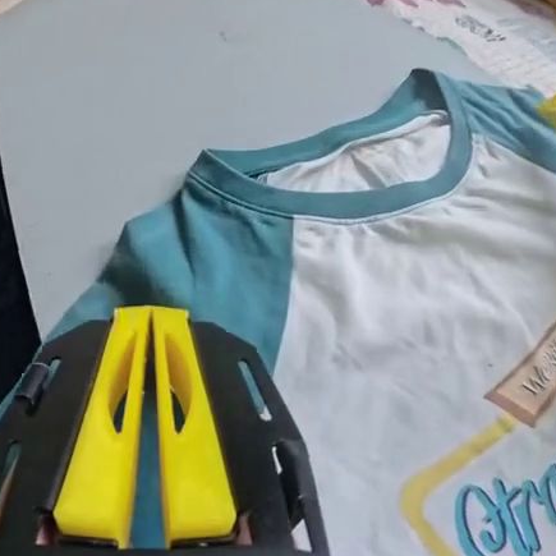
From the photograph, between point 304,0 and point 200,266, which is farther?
point 304,0

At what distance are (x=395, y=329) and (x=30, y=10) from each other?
5.139 ft

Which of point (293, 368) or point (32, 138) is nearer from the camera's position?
point (293, 368)

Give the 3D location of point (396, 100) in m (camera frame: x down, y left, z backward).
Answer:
(-0.248, -0.185, -0.493)

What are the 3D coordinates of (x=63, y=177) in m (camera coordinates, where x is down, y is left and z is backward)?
(-0.156, 0.301, -0.449)

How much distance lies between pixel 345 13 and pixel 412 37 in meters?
0.152

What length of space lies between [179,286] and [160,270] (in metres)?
0.029

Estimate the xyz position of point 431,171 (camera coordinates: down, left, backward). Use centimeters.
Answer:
(-12.7, -19.4, -43.2)

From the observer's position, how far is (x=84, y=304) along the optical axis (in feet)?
1.087

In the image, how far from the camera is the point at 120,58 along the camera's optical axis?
613mm

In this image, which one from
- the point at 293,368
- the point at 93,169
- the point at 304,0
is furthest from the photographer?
the point at 304,0

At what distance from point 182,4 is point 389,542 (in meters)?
1.053

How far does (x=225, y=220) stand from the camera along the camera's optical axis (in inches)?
15.25

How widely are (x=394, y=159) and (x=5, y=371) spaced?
0.527 m

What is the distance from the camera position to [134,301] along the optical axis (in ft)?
1.107

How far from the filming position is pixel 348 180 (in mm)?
422

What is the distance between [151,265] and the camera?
353mm

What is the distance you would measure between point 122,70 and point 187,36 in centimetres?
15.7

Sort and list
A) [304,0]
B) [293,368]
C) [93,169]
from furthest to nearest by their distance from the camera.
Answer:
[304,0] > [93,169] > [293,368]

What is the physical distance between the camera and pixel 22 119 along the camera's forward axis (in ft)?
1.772

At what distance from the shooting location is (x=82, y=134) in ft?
1.626

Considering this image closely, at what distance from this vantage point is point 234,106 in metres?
0.502
